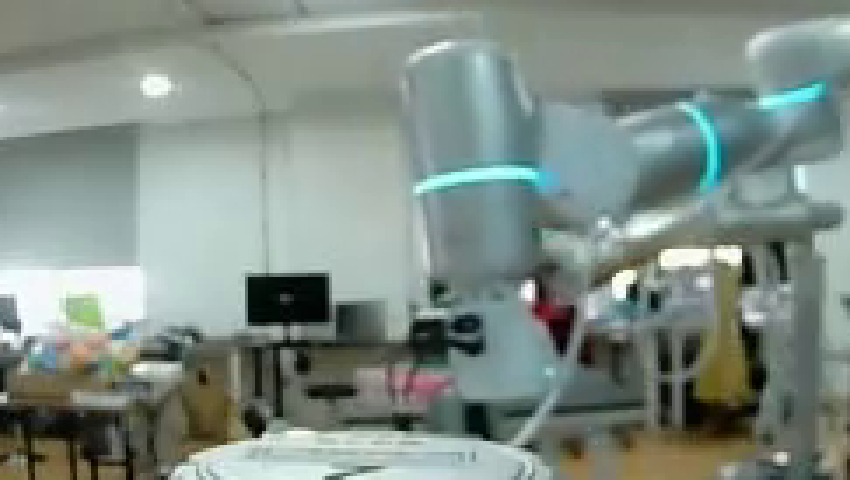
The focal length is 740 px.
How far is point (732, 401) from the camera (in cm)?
368.9
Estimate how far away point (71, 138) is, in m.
5.194
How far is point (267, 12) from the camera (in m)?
4.067
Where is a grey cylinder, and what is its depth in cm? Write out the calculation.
Pixel: (470, 113)
Edge pixels: (460, 44), (490, 284)
Span in the image = √((490 - 460)² + (284 - 44)²) = 242 px
Real span ≈ 19.0 cm
Depth = focal length · real span / span in the image = 740 · 19.0 / 242 = 58.1 cm
